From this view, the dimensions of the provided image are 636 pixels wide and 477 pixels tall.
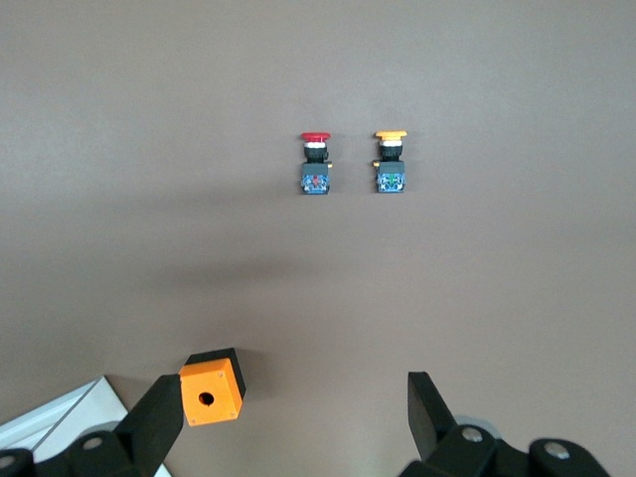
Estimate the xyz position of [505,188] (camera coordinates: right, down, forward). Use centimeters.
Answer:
(25.0, -7.0, 51.7)

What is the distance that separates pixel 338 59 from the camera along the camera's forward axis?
48.2 cm

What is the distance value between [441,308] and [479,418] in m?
0.202

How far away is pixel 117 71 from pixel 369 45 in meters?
0.322

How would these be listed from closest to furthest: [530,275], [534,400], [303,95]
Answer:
[303,95] → [530,275] → [534,400]

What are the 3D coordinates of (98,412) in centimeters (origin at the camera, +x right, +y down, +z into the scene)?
(-31.8, 24.8, 54.7)

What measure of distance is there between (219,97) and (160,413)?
0.446 meters

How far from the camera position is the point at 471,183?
20.33 inches

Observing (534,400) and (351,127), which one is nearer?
(351,127)

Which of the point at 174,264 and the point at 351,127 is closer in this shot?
the point at 351,127

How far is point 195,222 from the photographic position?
1.755 ft

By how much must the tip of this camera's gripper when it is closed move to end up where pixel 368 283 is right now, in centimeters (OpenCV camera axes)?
(7.9, 0.3, 38.8)

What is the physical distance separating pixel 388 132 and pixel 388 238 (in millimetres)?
145

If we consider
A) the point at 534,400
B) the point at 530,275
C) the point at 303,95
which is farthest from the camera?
the point at 534,400

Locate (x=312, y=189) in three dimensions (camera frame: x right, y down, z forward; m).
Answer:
(-0.010, -0.065, 0.496)

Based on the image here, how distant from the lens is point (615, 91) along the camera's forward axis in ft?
1.594

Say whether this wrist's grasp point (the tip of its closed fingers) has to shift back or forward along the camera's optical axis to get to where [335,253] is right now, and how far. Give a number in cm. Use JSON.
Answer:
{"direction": "forward", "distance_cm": 37.9}

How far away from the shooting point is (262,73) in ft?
1.600

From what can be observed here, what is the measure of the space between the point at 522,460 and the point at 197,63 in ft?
1.713

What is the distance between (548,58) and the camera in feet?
1.567

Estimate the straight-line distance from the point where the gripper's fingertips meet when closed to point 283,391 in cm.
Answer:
46.8

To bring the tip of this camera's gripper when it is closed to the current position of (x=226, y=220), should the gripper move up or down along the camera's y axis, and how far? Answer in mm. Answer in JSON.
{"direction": "up", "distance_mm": 87}

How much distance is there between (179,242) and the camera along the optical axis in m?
0.542

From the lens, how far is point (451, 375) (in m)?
0.585

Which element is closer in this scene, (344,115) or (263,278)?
(344,115)

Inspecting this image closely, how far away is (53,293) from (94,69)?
12.79 inches

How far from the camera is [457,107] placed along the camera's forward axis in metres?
0.494
